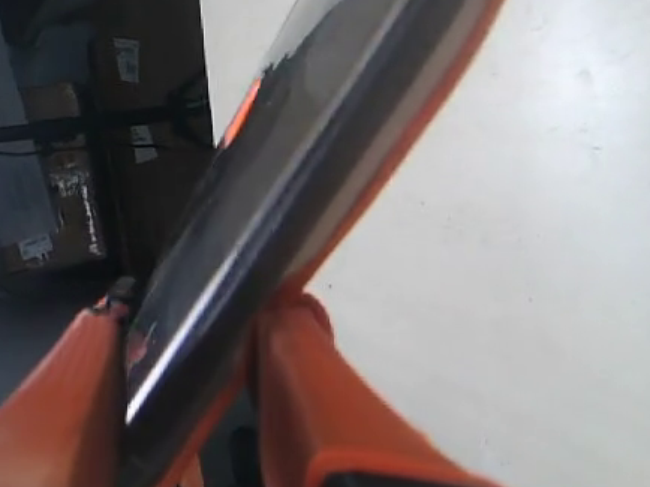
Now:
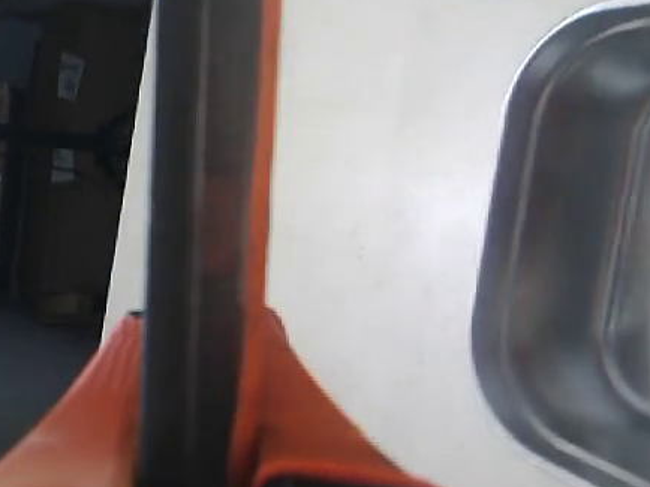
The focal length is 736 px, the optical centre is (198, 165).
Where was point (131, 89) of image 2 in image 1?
[189, 54]
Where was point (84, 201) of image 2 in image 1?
[173, 175]
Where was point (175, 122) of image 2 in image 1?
moved
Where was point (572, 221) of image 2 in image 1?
out of view
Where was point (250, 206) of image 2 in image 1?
moved
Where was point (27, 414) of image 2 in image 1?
hidden
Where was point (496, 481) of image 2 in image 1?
out of view
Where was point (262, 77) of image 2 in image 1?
moved
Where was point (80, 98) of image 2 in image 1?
[143, 77]
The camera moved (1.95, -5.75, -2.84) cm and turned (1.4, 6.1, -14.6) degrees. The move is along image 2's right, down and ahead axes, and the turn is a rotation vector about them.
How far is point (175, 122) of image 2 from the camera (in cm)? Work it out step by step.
Same point in image 1: it moved, so can't triangulate
Depth ≈ 7.0 cm
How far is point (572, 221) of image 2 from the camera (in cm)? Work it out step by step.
Same point in image 1: out of view, so can't triangulate
Depth ≈ 28.9 cm
